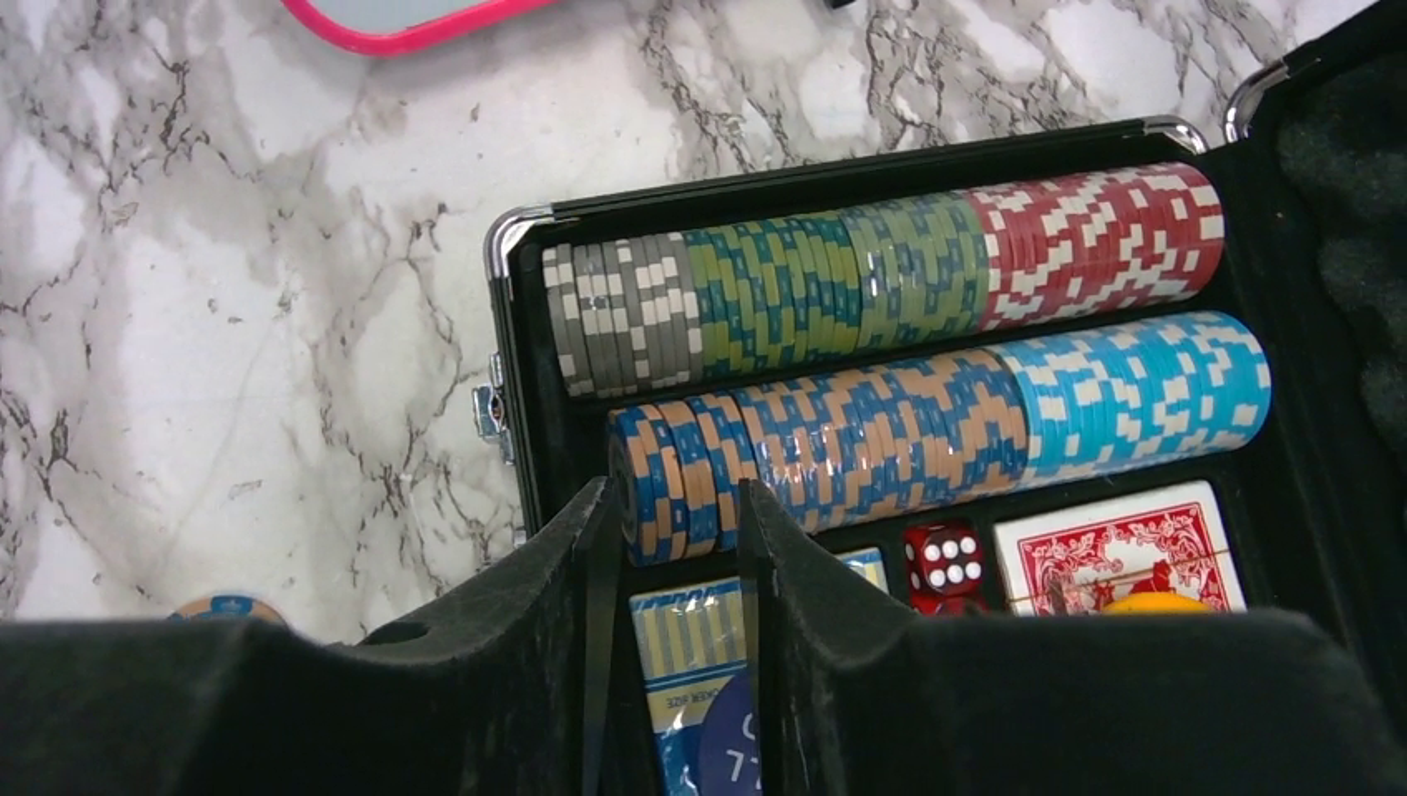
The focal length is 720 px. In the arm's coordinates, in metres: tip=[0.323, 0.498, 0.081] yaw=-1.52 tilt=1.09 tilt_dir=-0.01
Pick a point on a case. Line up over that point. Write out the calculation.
Case: pixel (1306, 282)
Spot straight below the gripper: (677, 499)
Gap right in the picture ≈ 0.170 m
Gap up in the picture ≈ 0.056 m
Picture right, in the arm's axes = (cos(yaw), sin(yaw)) = (cos(-1.52), sin(-1.52)) = (0.051, -0.999)
Picture up, in the arm's axes = (-sin(yaw), cos(yaw)) = (0.999, 0.051)
Move = gap right × picture right + gap up × picture up = 0.170 × (0.051, -0.999) + 0.056 × (0.999, 0.051) = (0.065, -0.167) m
New position = tip + move = (0.323, 0.498) + (0.065, -0.167) = (0.388, 0.331) m
Distance to move = √(0.065² + (-0.167)²) = 0.179 m
Lined up before the move (within 0.02 m)? 0.179 ≥ 0.02, so no
